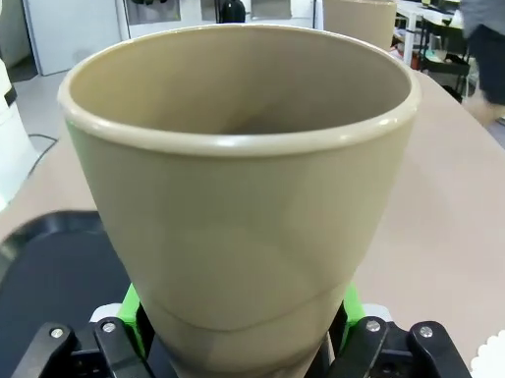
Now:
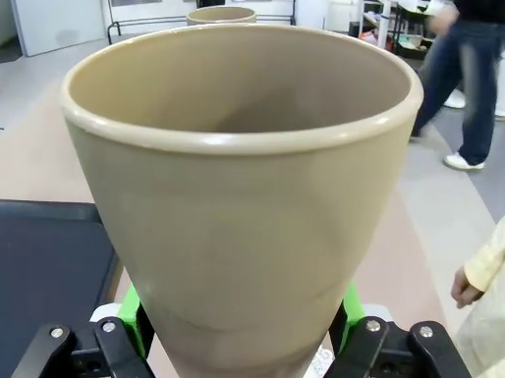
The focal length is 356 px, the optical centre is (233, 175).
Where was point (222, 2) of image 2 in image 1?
[242, 20]
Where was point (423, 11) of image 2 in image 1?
[448, 24]
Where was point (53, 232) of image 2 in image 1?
hidden
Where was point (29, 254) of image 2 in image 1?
hidden
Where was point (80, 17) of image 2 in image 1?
[97, 35]
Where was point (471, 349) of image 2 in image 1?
out of view
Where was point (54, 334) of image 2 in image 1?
on the gripper
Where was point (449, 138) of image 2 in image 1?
hidden
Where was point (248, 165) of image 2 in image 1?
moved
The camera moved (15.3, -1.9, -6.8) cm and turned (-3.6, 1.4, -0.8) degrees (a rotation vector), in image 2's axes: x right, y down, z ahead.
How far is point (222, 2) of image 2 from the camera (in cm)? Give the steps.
Same point in image 1: (242, 20)
Lens distortion: too large to triangulate
Depth by eye ≈ 334.6 cm
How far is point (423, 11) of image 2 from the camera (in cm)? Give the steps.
Same point in image 1: (448, 24)
Lens distortion: too large to triangulate
Depth by eye ≈ 208.3 cm
